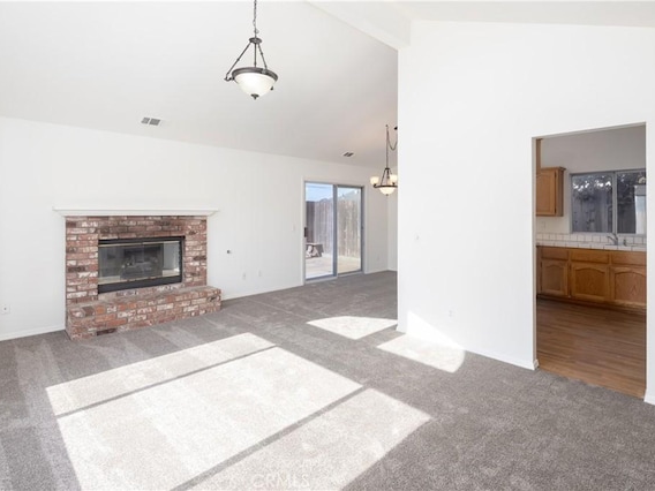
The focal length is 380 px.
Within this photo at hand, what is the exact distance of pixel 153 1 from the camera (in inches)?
129

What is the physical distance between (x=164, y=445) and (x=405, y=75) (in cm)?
417

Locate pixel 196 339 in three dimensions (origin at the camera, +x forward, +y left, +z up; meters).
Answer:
(4.28, 1.47, -1.05)

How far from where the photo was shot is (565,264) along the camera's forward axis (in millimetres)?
5841

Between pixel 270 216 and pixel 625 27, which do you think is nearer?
pixel 625 27

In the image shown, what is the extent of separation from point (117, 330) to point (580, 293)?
6391 mm

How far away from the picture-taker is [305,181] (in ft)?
24.8

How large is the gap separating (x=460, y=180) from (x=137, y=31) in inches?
134

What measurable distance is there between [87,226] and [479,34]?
4.92 meters

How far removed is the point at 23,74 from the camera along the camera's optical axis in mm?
3721

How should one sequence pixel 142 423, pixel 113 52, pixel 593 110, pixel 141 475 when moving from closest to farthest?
pixel 141 475 → pixel 142 423 → pixel 593 110 → pixel 113 52

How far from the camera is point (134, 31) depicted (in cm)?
351

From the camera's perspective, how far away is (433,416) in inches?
103

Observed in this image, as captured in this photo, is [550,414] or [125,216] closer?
[550,414]

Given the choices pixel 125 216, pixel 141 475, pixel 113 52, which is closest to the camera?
pixel 141 475

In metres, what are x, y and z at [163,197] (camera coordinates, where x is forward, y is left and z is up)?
(5.57, 2.40, 0.70)

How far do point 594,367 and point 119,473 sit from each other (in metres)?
3.82

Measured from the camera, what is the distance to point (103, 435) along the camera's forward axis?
2.43m

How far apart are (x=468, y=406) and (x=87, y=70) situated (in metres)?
4.67

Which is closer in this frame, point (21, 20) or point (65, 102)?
point (21, 20)

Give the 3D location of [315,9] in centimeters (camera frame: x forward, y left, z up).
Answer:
(381, 12, 236)

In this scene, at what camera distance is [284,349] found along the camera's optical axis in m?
3.94

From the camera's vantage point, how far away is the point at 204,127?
17.9ft
